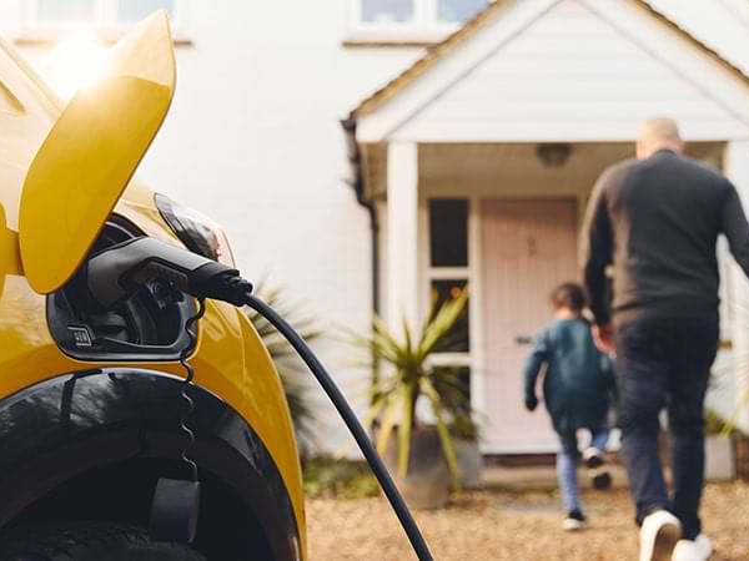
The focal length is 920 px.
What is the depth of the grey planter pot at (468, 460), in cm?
646.9
